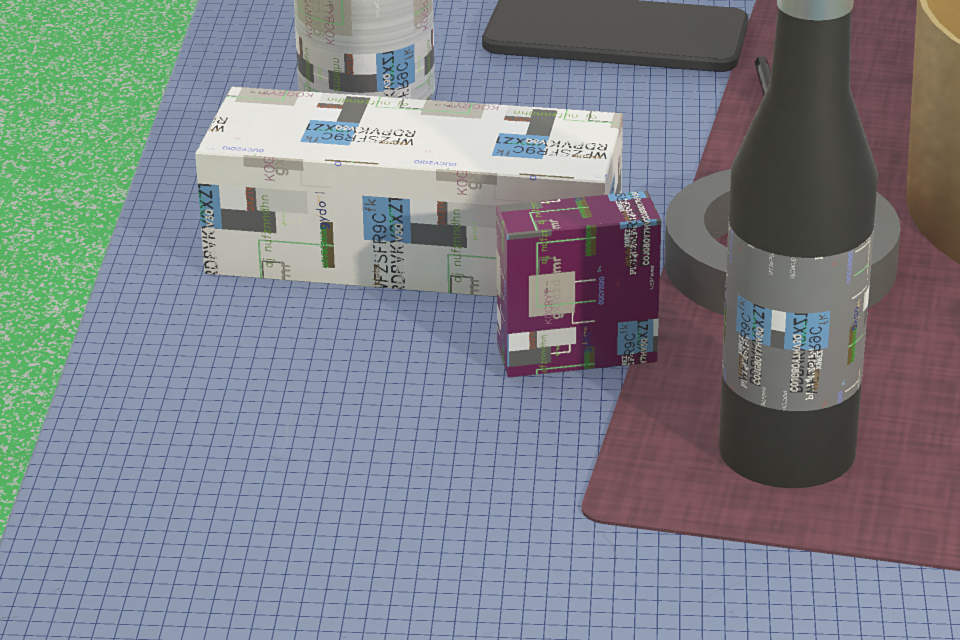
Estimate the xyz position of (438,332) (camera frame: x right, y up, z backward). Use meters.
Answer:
(-0.020, -0.006, -1.245)

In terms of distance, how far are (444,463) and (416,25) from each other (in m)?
0.329

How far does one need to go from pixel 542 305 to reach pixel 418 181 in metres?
0.098

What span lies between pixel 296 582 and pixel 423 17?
1.374ft

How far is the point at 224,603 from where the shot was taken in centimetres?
107.3

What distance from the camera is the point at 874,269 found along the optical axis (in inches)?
49.08

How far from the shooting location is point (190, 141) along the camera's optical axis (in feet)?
4.620

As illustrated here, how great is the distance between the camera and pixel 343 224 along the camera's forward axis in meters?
1.263

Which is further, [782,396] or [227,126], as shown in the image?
[227,126]

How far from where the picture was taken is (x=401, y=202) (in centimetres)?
125.1

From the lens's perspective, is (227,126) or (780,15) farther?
(227,126)

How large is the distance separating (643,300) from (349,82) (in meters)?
0.276

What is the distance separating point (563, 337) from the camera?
1201mm

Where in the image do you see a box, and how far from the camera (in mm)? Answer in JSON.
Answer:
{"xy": [578, 283], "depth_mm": 1187}

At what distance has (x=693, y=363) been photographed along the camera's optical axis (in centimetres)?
121.7

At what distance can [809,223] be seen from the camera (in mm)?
1064

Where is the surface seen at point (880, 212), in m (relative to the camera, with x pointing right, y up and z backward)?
(0.195, 0.052, -1.285)

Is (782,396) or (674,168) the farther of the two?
(674,168)
